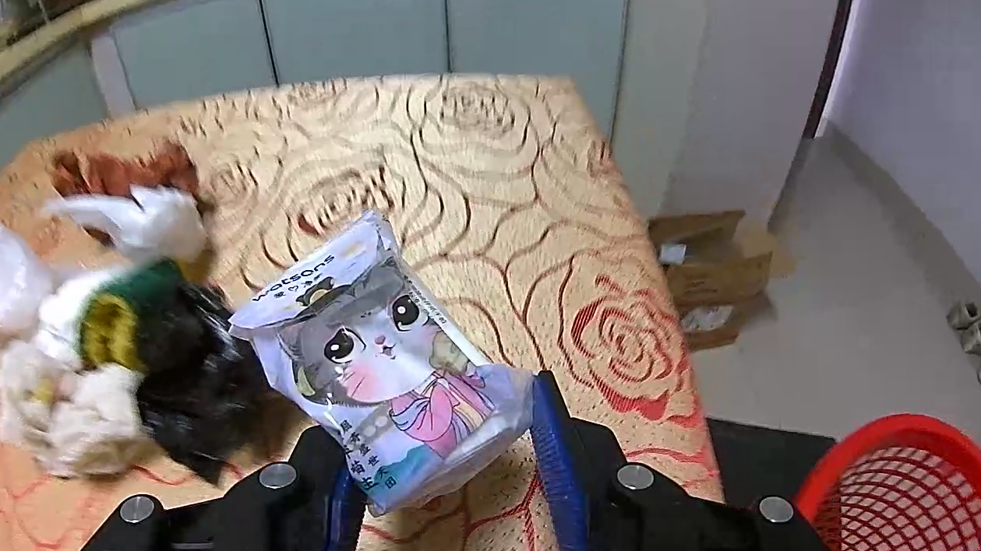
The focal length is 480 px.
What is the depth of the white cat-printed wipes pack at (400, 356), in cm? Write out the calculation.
True size: about 3.4 cm
Edge pixels: (319, 424), (449, 316)
Size in pixels = sqrt((449 - 319)^2 + (424 - 316)^2) = 169 px
Depth = focal length * true size / size in pixels = 480 * 3.4 / 169 = 9.7 cm
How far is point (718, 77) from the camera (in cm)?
68.6
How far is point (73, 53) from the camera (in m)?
0.69
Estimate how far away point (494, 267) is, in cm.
22.4
